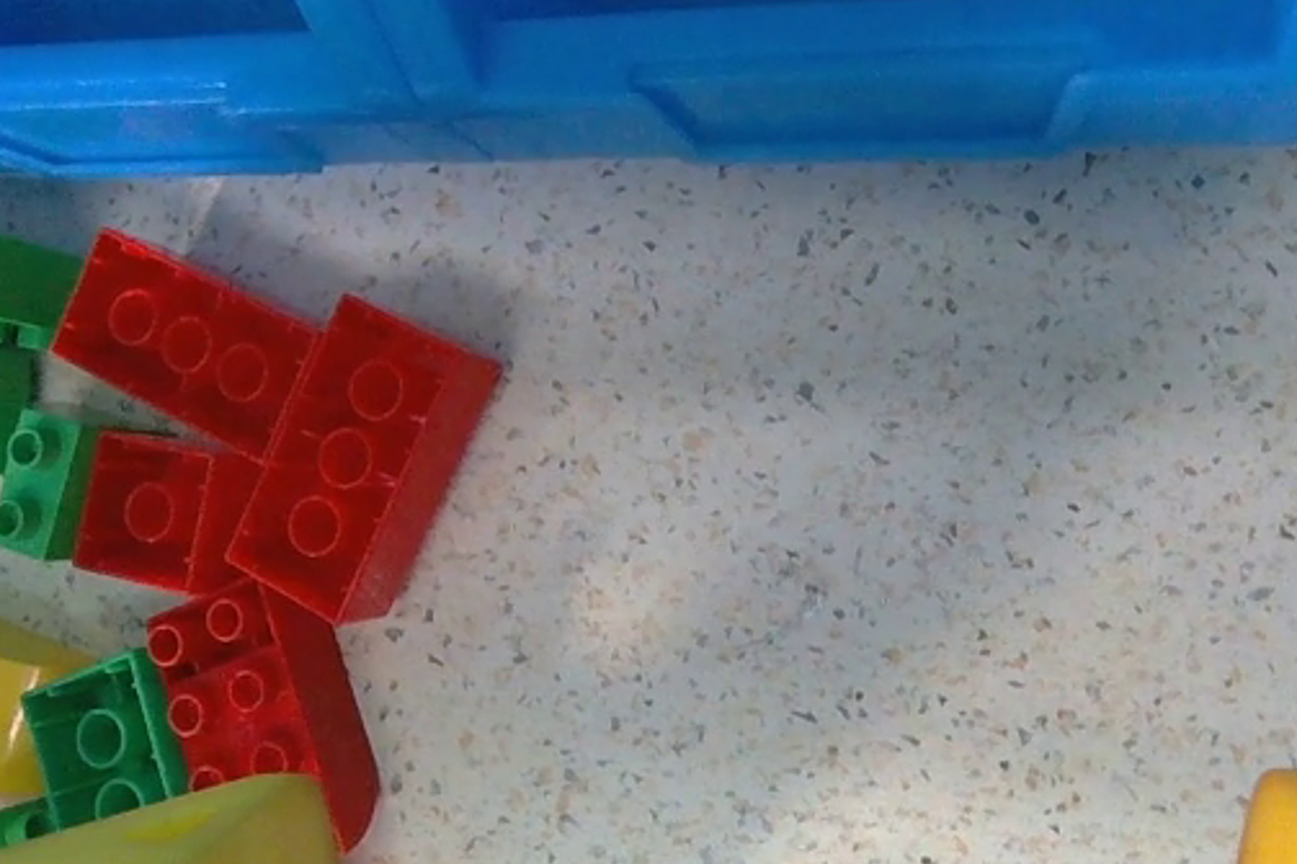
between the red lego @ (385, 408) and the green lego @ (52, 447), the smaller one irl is the green lego.
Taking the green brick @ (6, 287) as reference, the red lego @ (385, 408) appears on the right side in the photo.
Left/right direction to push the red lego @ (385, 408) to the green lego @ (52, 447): left.
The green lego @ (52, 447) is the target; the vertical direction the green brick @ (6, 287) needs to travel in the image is down.
